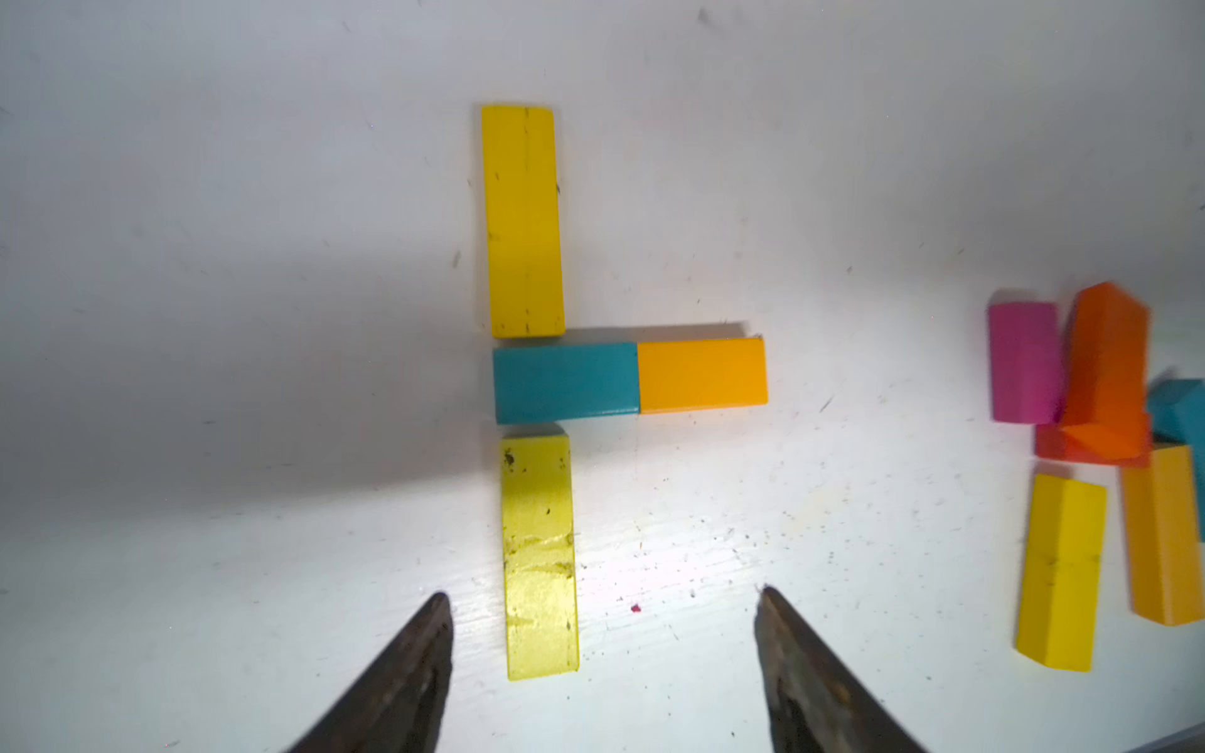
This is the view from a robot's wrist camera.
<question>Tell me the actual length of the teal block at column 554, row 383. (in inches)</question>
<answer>2.3 inches</answer>
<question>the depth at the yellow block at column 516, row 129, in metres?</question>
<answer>0.174 metres</answer>
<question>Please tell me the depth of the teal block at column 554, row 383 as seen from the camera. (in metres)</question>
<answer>0.172 metres</answer>
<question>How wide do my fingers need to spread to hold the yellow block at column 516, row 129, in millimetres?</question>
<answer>29 millimetres</answer>
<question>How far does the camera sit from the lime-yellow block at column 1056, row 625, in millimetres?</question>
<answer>214 millimetres</answer>
